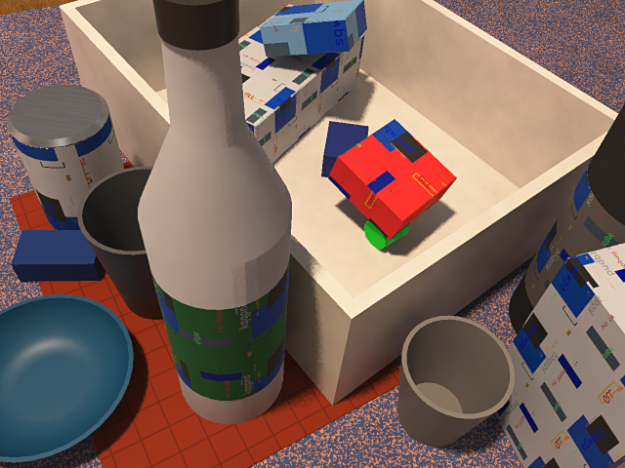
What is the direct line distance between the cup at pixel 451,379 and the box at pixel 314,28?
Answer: 13 in or so.
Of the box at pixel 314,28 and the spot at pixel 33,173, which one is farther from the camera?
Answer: The box at pixel 314,28, by depth.
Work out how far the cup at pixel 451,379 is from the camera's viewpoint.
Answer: It's roughly 17 in from the lens.
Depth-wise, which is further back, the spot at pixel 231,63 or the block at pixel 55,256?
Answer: The block at pixel 55,256 is farther.
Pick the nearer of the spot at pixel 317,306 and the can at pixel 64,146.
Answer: The closer one is the spot at pixel 317,306.
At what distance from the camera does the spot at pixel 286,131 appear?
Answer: It's 22 in away.
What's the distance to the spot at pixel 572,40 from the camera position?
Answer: 30 in from the camera.
